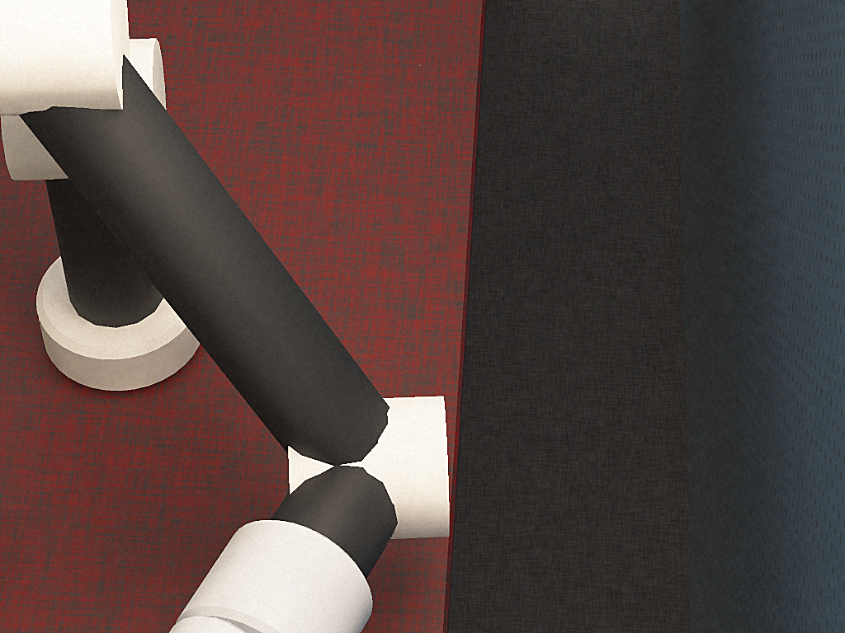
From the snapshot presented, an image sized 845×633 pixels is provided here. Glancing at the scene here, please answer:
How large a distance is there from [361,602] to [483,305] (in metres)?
1.239

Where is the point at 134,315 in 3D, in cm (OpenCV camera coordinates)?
(-15.1, -0.1, 119.2)

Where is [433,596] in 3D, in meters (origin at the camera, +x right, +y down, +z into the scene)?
(0.006, 0.140, 1.130)

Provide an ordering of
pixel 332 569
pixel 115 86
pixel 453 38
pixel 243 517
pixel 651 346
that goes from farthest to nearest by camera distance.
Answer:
pixel 651 346
pixel 453 38
pixel 243 517
pixel 332 569
pixel 115 86

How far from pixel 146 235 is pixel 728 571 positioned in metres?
0.805

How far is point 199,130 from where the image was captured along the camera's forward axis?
1.334 meters

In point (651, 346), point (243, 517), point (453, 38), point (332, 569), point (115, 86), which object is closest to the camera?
point (115, 86)

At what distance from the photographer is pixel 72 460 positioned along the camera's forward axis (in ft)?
3.887

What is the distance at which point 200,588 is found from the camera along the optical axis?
983 millimetres

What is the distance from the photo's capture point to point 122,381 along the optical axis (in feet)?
3.944

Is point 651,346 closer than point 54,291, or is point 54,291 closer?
point 54,291

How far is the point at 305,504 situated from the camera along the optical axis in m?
1.015

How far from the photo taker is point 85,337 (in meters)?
1.192

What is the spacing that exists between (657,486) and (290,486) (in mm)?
1091

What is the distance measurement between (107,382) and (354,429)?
0.732 feet

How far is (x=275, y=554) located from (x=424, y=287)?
12.16 inches

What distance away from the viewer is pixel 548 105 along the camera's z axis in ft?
7.854

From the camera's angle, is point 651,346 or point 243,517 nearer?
point 243,517

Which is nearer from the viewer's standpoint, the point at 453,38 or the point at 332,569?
the point at 332,569

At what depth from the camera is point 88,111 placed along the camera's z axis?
934 millimetres

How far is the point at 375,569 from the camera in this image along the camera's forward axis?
1140mm

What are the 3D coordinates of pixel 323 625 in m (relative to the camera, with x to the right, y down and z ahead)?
(-0.042, 0.132, 0.969)

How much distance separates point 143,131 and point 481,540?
3.770 feet
